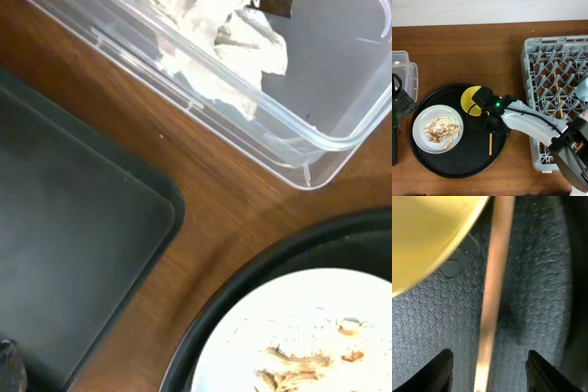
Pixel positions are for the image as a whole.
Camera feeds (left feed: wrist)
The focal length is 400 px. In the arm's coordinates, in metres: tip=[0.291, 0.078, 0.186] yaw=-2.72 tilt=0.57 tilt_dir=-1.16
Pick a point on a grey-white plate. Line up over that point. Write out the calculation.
Grey-white plate: pixel (318, 319)
Spot straight below the gripper: (215, 299)
Error right in the picture ≈ 0.073 m
Error up in the picture ≈ -0.014 m
Picture right, in the arm's axes = (cos(yaw), sin(yaw)) = (cos(-2.72), sin(-2.72)) = (-0.912, -0.409)
Picture up, in the arm's axes = (-sin(yaw), cos(yaw)) = (0.409, -0.912)
Move = error right × picture right + error up × picture up = 0.073 × (-0.912, -0.409) + (-0.014) × (0.409, -0.912) = (-0.072, -0.017) m
Target = tip + move = (0.291, 0.078) + (-0.072, -0.017) = (0.219, 0.061) m
Length of the move = √((-0.072)² + (-0.017)²) = 0.074 m
Lined up before moving (within 0.02 m)? 0.074 ≥ 0.02, so no
